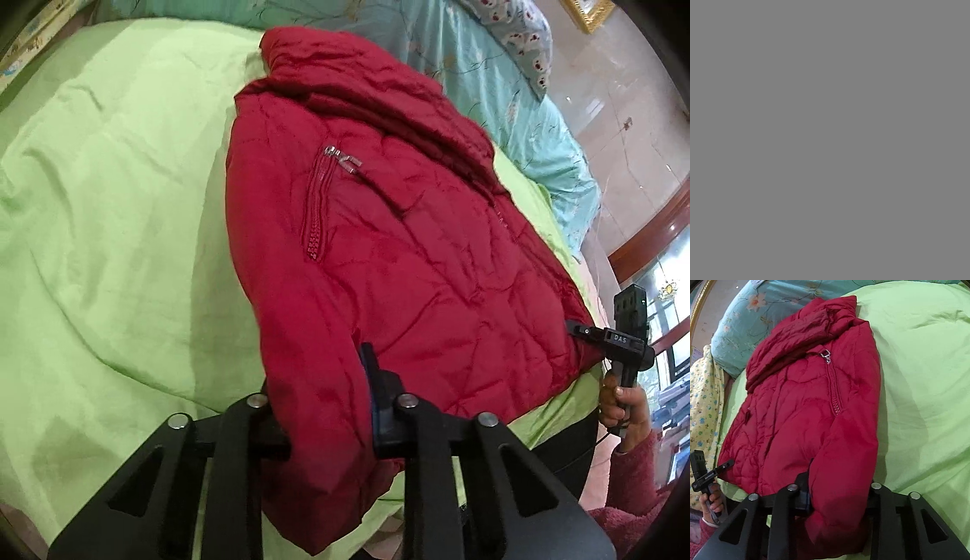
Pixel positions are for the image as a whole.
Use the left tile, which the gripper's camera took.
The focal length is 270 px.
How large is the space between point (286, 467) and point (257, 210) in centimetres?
11.1

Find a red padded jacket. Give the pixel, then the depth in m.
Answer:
(389, 259), 0.187 m

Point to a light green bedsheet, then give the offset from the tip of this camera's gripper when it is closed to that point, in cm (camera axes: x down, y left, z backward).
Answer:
(108, 215), offset (-7.9, 14.9, 0.5)

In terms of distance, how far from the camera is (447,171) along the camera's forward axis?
1.066ft

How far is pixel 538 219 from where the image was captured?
0.59 meters

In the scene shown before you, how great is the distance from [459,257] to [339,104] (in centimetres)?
21.0

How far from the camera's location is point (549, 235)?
0.59 metres

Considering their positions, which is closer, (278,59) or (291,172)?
(291,172)

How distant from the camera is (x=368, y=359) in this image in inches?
4.00

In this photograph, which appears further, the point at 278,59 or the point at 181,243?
the point at 278,59

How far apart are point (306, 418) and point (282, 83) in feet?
1.00

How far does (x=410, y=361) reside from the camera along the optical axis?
0.533 ft

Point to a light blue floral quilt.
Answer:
[496, 73]

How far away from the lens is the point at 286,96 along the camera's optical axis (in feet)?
0.79

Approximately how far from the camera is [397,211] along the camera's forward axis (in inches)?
8.55

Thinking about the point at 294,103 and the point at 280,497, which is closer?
the point at 280,497

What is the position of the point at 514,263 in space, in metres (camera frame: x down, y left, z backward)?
(-0.023, -0.230, -0.281)

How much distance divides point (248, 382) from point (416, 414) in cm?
9.9

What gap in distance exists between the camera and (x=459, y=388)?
0.548 ft

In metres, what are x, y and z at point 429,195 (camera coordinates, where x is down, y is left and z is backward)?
(-0.090, -0.099, -0.252)

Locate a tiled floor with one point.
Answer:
(626, 108)
